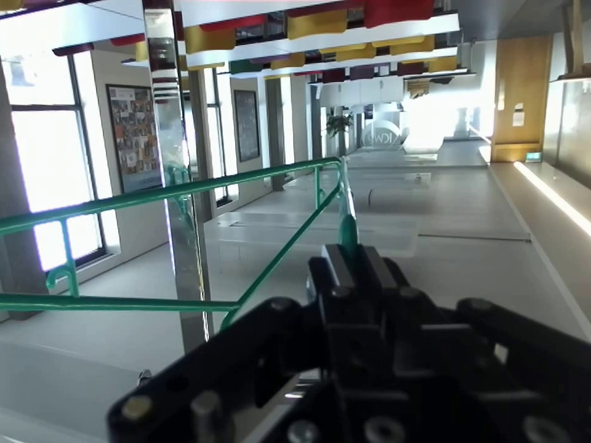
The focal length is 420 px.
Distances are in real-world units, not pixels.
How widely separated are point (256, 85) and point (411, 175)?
2919mm

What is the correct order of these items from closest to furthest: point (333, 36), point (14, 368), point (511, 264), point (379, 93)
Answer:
point (14, 368), point (333, 36), point (511, 264), point (379, 93)

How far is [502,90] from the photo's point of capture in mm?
6858

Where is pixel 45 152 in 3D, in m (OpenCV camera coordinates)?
(-2.449, -0.679, 3.965)

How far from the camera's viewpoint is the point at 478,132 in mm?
6894

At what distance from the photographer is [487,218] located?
540.2cm

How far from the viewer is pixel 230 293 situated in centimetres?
404.2

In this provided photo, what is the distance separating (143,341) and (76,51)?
2299 millimetres

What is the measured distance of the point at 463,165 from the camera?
23.453 ft

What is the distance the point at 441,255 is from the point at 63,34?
3828mm

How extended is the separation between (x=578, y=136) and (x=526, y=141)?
0.677 metres

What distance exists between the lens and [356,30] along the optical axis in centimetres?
326.5

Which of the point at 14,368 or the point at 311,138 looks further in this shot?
the point at 311,138

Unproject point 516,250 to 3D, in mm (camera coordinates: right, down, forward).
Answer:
(2294, 299, 4573)

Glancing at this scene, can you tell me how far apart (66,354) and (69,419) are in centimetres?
53.2

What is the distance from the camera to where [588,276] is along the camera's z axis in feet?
13.027

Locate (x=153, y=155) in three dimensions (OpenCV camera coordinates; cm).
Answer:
(-175.5, -81.1, 509.3)

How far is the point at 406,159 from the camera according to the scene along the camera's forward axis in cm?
687.9

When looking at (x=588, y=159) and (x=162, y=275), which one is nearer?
(x=162, y=275)

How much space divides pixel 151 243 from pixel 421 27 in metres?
3.754

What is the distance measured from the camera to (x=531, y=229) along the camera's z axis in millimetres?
5041

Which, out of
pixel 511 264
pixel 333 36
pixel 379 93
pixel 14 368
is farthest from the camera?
pixel 379 93

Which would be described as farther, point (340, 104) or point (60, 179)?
point (340, 104)
